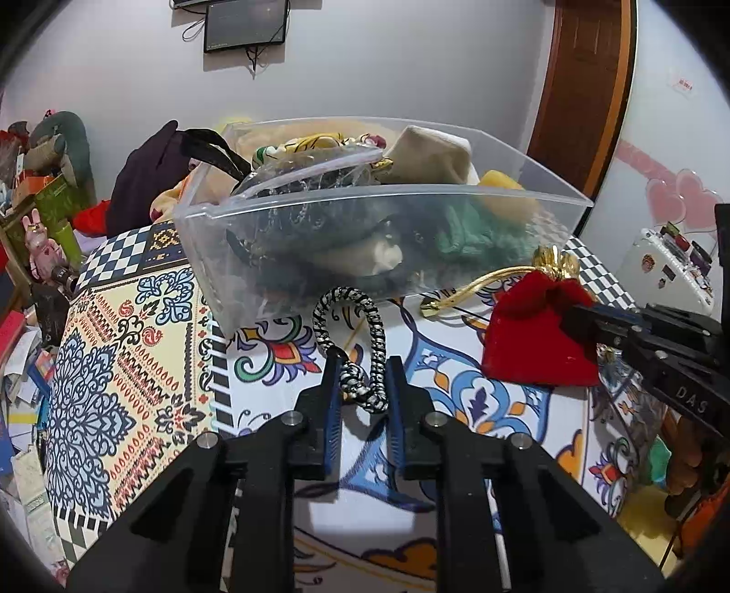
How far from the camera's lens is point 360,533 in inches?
3.16

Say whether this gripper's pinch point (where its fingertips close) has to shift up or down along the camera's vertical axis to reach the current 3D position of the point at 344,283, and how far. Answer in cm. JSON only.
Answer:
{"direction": "up", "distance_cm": 4.0}

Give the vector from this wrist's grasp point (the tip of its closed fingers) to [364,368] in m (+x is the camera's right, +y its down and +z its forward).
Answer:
(0.000, 0.002, 0.004)

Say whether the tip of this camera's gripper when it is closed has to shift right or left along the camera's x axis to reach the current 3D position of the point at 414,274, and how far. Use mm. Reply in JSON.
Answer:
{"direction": "right", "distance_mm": 27}

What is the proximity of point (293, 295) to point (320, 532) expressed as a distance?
0.365ft

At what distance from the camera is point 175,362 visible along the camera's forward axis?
4.86 inches

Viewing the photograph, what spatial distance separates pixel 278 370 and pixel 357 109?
1.622m

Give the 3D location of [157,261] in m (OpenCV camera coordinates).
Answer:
(-0.165, -0.027, 0.177)

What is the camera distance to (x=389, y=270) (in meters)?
0.146

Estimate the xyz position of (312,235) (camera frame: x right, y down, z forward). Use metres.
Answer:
(-0.022, -0.024, 0.112)

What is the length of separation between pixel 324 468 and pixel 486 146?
30.6 cm

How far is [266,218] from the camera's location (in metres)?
0.098

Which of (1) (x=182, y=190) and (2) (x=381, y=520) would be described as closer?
(2) (x=381, y=520)

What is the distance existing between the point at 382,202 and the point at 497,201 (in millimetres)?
64

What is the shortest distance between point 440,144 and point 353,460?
0.533 ft

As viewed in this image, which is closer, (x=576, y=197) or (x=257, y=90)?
(x=576, y=197)

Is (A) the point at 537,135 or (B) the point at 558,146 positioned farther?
(A) the point at 537,135

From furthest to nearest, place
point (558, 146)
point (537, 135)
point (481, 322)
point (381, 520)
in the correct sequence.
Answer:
point (537, 135) > point (558, 146) > point (481, 322) > point (381, 520)

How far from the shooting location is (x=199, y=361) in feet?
0.416

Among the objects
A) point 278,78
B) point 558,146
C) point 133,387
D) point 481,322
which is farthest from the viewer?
point 558,146

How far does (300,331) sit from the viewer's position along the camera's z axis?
14.8 cm

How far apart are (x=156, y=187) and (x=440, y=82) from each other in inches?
65.13

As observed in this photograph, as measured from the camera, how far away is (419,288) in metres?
0.167

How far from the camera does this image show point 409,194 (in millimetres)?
110

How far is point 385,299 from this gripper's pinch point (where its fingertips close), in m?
0.049

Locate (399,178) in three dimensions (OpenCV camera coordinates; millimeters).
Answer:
(20, -68, 154)

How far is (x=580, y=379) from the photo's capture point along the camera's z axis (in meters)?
0.121
